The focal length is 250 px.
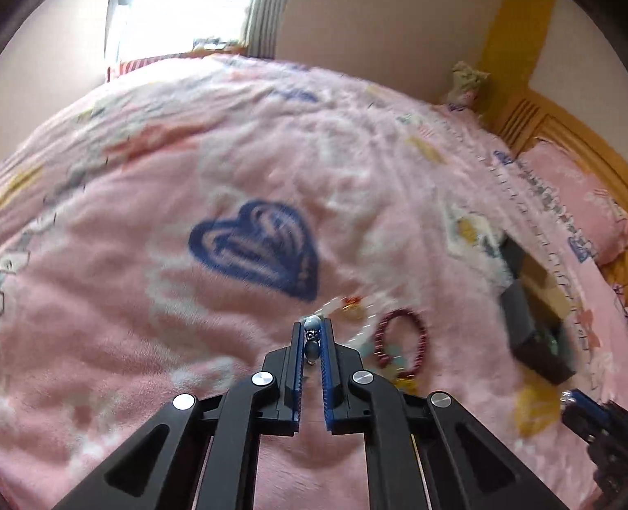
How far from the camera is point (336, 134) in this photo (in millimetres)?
447

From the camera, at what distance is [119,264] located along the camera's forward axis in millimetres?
175

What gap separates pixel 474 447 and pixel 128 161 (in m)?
0.422

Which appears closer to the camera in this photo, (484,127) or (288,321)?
(288,321)

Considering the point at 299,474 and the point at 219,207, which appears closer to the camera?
the point at 299,474

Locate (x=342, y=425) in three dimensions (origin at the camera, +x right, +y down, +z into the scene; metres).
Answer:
(0.009, 0.052, 0.064)

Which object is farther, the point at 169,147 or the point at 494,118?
the point at 494,118

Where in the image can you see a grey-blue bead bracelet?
[312, 337]

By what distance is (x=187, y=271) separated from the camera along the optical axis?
192mm

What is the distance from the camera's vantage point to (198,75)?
61.6 centimetres

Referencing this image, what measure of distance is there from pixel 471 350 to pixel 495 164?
3.004 feet

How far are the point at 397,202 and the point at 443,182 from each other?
0.211 meters

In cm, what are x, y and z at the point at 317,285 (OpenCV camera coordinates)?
(0.3, 2.7, 22.3)

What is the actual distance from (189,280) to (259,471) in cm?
15.5

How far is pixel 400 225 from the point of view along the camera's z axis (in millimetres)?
292

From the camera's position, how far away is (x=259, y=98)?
0.514 metres

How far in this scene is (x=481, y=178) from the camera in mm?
539

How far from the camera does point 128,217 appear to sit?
206 millimetres
